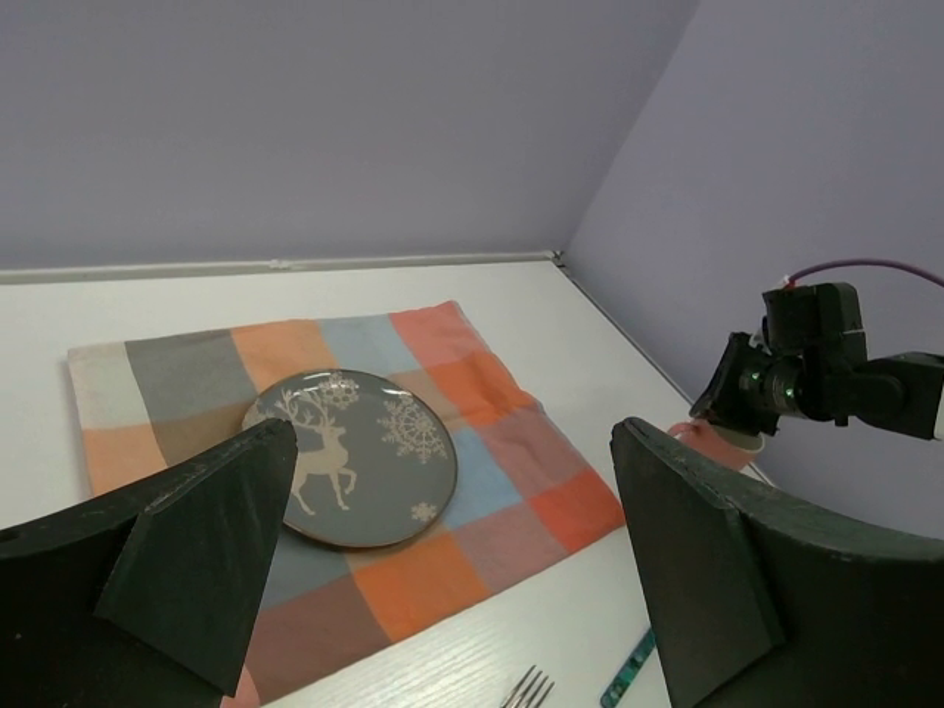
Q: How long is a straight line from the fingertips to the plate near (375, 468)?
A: 43.8 cm
